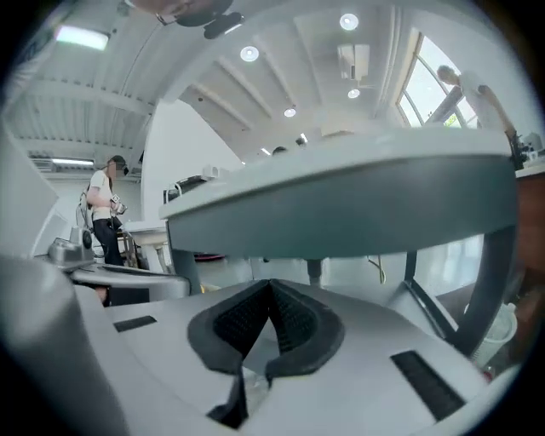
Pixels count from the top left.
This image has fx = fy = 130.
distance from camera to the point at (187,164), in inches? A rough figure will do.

The depth is 94 inches.

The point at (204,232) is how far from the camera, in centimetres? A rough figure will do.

Its depth is about 21 centimetres.

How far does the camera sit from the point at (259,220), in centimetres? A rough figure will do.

The depth is 16 centimetres.

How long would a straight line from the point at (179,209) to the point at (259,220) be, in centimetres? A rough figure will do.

Approximately 19 centimetres.

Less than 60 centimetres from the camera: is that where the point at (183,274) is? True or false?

true

